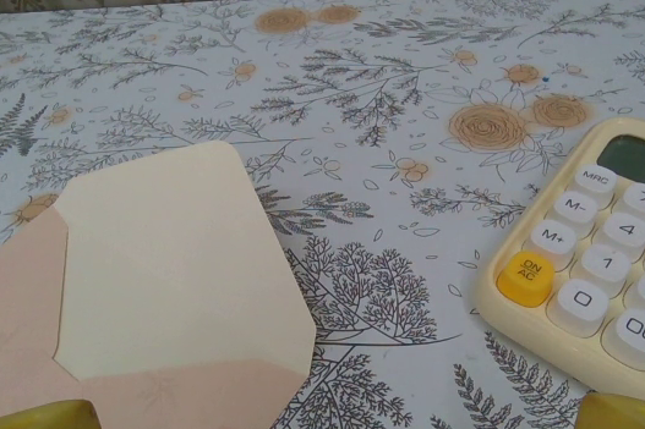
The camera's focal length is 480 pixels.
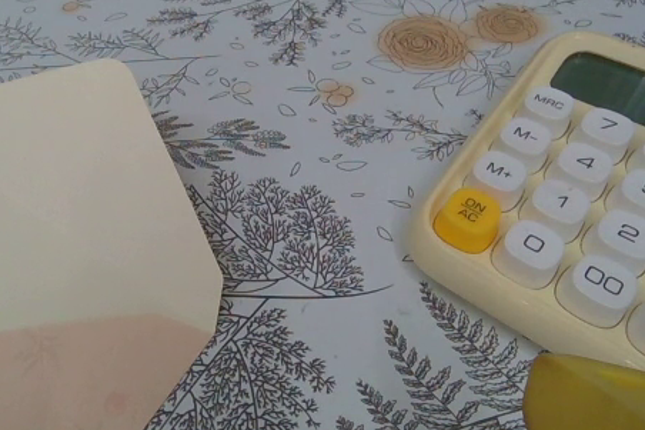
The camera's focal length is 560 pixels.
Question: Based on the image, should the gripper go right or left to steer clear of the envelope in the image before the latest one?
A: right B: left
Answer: A

